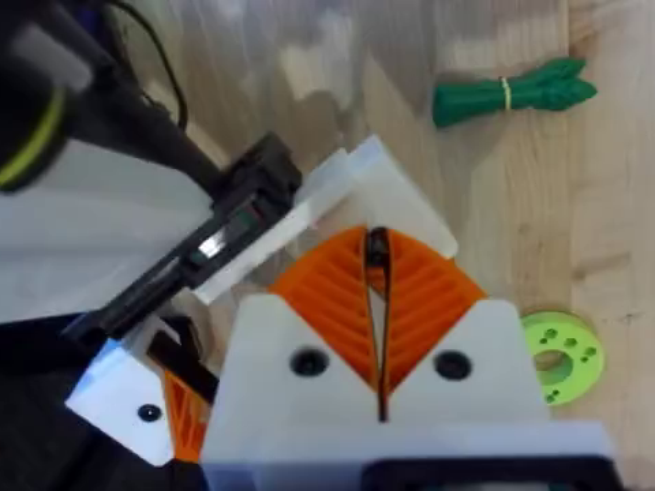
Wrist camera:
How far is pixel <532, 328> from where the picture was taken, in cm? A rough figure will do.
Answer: It's roughly 38 centimeters from the lens.
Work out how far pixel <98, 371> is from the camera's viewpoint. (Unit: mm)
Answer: 213 millimeters.
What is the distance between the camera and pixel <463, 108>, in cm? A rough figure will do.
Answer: It's roughly 31 centimeters from the lens.
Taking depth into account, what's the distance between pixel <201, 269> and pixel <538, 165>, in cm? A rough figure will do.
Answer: I'd say 26 centimeters.
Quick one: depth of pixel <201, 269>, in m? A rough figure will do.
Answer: Around 0.18 meters.
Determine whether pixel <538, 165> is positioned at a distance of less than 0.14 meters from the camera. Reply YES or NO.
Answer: NO
